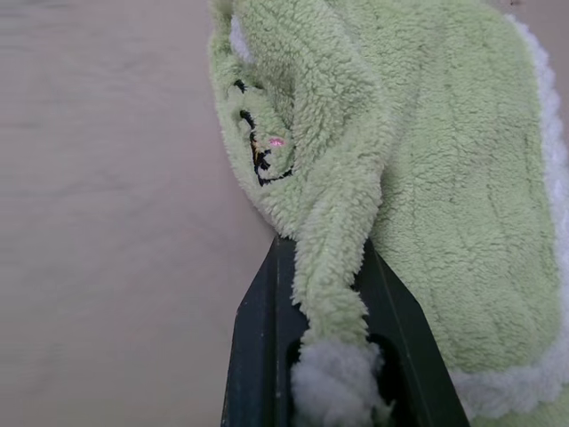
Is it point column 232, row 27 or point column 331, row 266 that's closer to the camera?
The closer one is point column 331, row 266.
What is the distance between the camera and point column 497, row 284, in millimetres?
I'd say 86mm.
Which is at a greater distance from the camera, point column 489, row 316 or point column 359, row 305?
Point column 489, row 316 is farther.
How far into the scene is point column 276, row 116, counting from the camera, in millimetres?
Around 93mm.
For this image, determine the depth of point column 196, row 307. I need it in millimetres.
94mm from the camera.
